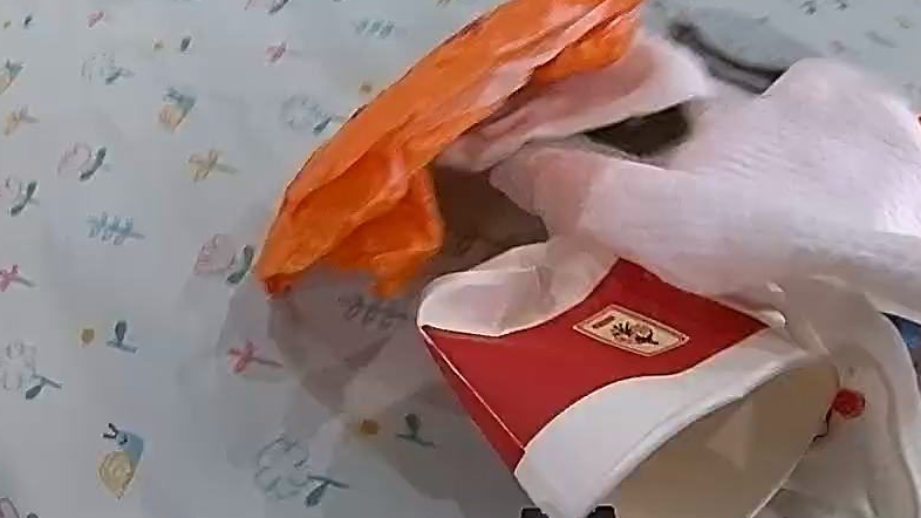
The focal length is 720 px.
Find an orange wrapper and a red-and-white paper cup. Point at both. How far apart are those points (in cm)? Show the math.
Orange wrapper: at (360, 205), depth ≈ 16.1 cm
Red-and-white paper cup: at (613, 386), depth ≈ 13.6 cm
Difference in the image plane ≈ 7.0 cm
Depth difference = 16.1 - 13.6 = 2.5 cm
Distance = √(difference in the image plane² + depth difference²) = √(7.0² + 2.5²) = 7.4 cm
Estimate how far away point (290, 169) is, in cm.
23.1
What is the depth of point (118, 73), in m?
0.235
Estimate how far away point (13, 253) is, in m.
0.191
